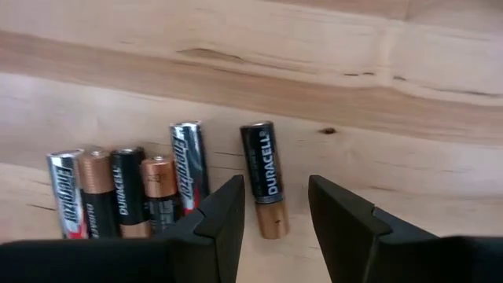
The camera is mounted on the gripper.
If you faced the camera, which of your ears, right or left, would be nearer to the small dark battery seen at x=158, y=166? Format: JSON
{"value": "right"}

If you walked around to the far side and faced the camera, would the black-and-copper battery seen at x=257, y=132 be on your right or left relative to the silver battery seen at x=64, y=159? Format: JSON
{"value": "left"}

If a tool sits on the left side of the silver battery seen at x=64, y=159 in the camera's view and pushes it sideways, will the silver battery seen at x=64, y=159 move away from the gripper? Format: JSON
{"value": "no"}

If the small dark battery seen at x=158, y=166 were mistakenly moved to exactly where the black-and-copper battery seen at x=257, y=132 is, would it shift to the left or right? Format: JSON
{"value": "right"}

